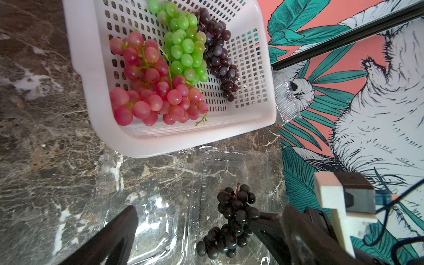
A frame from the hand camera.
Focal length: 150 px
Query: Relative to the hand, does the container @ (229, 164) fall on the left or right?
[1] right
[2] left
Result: 1
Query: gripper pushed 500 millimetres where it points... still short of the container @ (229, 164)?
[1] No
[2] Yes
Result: 1
